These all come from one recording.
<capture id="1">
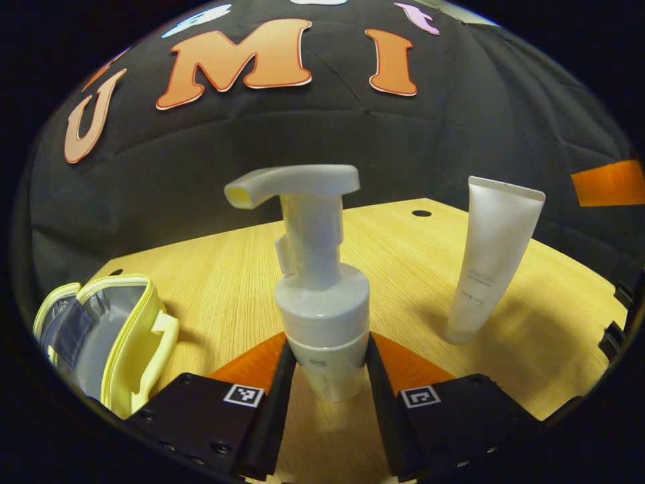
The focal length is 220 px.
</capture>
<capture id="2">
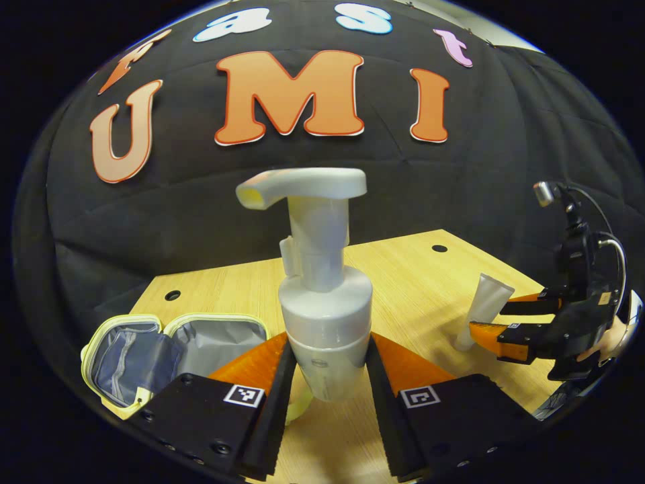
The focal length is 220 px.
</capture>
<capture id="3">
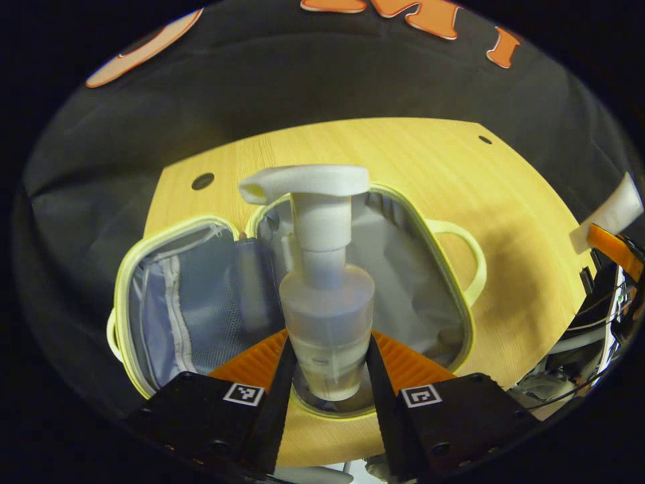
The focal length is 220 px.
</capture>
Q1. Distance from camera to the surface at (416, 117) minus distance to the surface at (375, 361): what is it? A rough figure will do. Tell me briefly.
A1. About 417 millimeters.

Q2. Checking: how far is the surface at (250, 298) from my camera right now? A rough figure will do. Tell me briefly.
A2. Estimated at 213 millimeters.

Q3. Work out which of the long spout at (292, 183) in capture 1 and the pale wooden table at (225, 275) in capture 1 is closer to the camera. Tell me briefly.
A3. I'd say the long spout.

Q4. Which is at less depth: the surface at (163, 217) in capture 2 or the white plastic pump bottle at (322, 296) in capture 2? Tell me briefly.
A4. That would be the white plastic pump bottle at (322, 296) in capture 2.

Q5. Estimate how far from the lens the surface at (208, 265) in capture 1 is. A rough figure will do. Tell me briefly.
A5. Somewhere near 397 millimeters.

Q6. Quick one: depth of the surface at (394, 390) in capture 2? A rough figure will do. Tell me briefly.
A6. Approximately 69 millimeters.

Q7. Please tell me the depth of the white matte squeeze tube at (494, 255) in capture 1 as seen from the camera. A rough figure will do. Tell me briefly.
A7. About 123 millimeters from the camera.

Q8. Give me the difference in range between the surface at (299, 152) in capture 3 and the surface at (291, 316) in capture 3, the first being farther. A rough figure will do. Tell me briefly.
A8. by 357 millimeters

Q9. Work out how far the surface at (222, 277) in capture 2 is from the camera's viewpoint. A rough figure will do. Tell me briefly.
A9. 609 millimeters.

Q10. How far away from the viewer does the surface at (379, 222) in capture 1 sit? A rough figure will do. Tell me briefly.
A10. Looks like 507 millimeters.

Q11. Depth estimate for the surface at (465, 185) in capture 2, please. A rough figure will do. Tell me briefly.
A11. Its depth is about 700 millimeters.

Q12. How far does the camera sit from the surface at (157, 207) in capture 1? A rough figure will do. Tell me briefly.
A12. 455 millimeters from the camera.

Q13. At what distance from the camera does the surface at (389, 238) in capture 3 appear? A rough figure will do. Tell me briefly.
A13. Maybe 284 millimeters.

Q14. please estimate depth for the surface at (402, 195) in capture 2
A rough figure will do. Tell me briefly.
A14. It's roughly 661 millimeters from the lens.

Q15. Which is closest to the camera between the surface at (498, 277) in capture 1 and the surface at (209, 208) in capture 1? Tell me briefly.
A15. That would be the surface at (498, 277) in capture 1.

